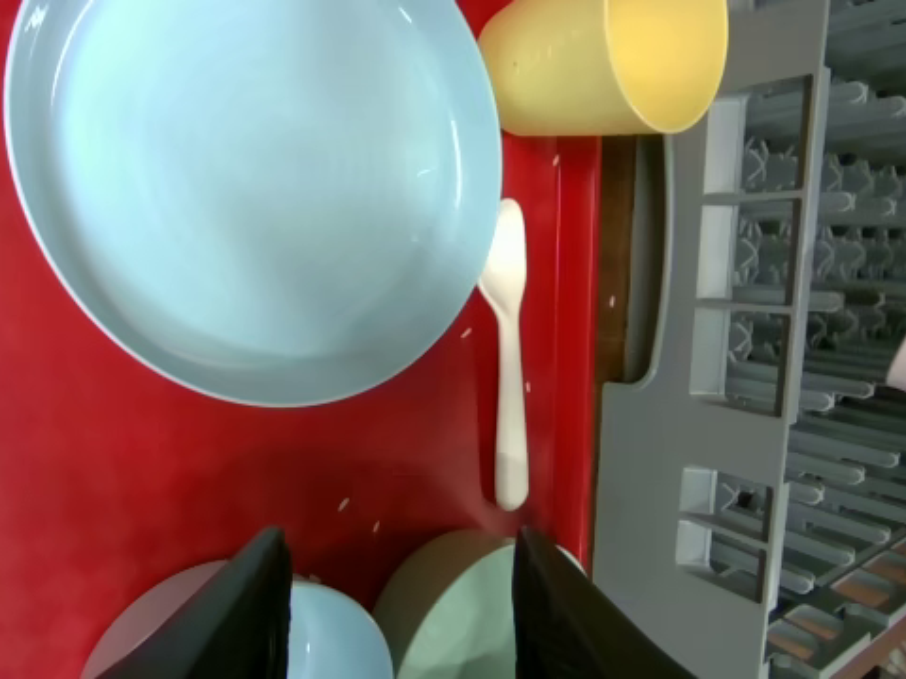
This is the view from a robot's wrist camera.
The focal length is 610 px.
**If the image centre were the origin and the x-axis pointed left, would the red tray located at (72, 480)'s x value be negative or positive?**
Positive.

**Suppose the image were accidentally flipped top-to-bottom. On which side of centre would the red tray located at (72, 480) then be, left or right?**
Left.

